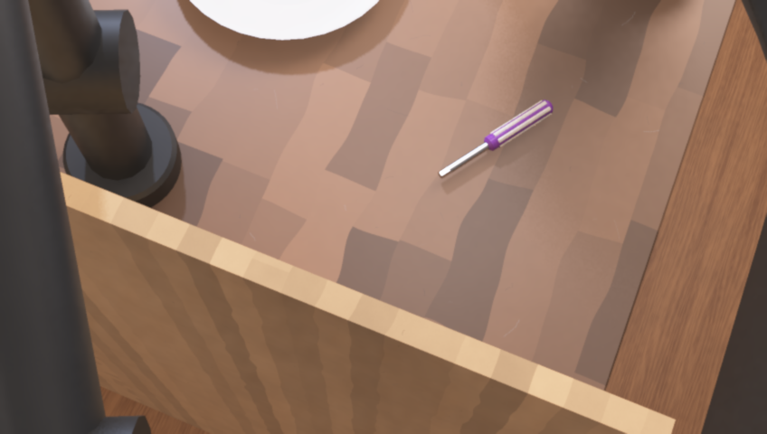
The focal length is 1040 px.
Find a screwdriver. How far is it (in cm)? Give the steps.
Position in the image: (504, 134)
Edges: (439, 175), (551, 104)
Size in the image = √((551 - 439)² + (175 - 104)²) = 133 px
Real size ≈ 13.1 cm
Distance from the camera = focal length × real size / size in the image = 1040 × 13.1 / 133 = 102.4 cm
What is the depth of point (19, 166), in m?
0.516
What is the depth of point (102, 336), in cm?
118.9
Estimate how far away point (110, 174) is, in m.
0.928
